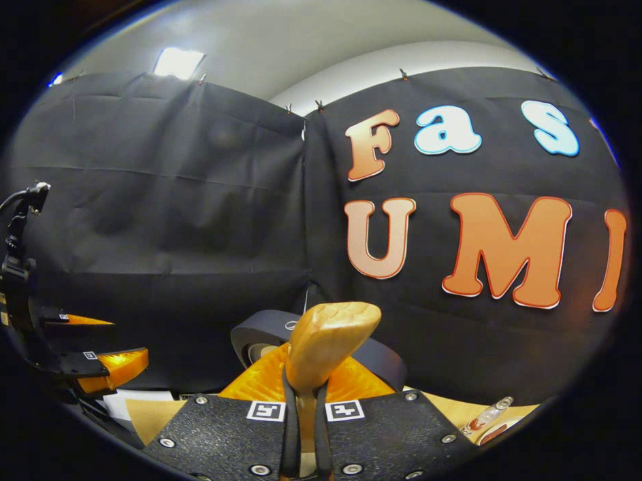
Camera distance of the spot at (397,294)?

26.3 inches

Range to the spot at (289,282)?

39.7 inches

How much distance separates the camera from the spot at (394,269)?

26.9 inches

